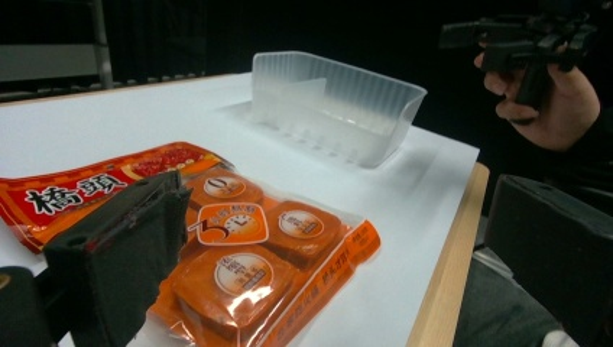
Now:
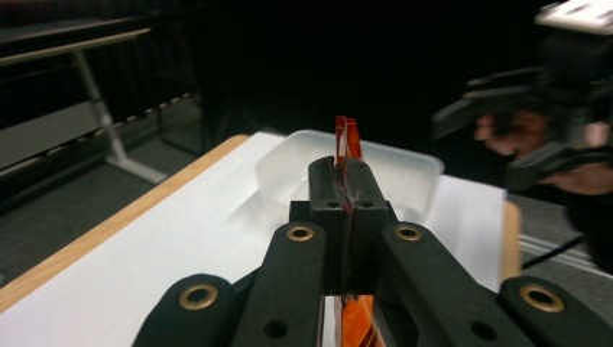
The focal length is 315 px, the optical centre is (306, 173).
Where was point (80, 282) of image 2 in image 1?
[53, 114]
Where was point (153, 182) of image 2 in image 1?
hidden
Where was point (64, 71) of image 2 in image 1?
[77, 12]
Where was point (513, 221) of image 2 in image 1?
[484, 173]
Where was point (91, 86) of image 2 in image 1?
[101, 28]
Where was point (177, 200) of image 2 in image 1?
[167, 90]
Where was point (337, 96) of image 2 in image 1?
hidden
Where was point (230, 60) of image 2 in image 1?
[243, 35]
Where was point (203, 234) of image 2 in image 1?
[186, 113]
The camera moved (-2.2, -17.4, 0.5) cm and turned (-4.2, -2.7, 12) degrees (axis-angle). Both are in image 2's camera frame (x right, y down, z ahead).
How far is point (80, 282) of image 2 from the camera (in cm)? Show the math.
Match in image 1: (53, 114)
Lens distortion: small
Corrected for the turn = (53, 114) rotated by (4.2, 2.7, -12) degrees = (65, 144)
Shift in y = 144 - 282 = -138 px
Pixels from centre = 144 - 173 = -29 px
Depth = (focal length * move down - pixels from centre * move ahead) / shift = (315 * (-17.4) - (-29) * 0.5) / (-138) = (-5481 - (-14.5)) / (-138) = -5466.5 / (-138) = 39.6 cm
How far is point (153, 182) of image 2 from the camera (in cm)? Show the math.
Match in image 1: hidden, so can't triangulate
Depth: about 166.6 cm
